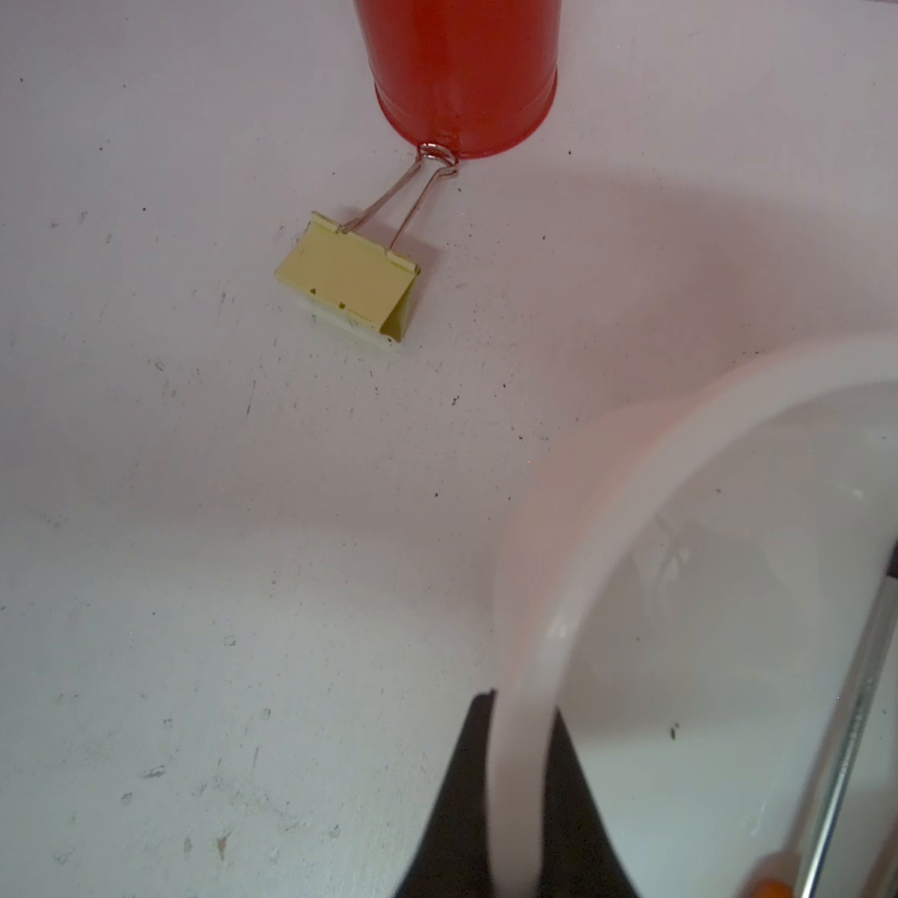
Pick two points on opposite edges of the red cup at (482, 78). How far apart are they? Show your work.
True span ≈ 8.3 cm
Edges: (374, 78), (555, 78)
Apparent span = 555 - 374 = 181 px
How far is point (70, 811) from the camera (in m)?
0.180
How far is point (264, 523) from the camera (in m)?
0.203
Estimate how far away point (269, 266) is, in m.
0.230
